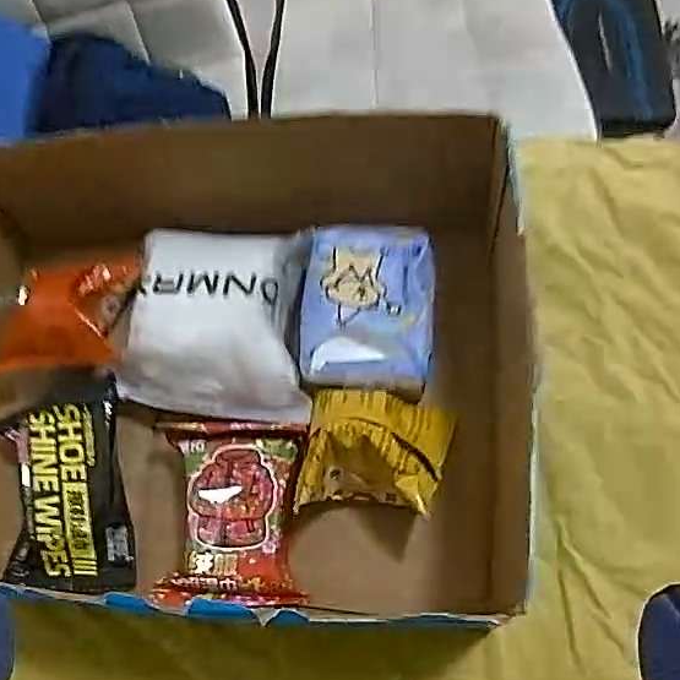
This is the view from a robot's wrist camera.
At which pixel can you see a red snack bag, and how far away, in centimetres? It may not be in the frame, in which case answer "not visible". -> 235,516, 39.1 centimetres
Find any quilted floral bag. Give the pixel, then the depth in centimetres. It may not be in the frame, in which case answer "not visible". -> not visible
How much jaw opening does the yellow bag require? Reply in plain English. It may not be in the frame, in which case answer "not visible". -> Just about 7.2 centimetres.
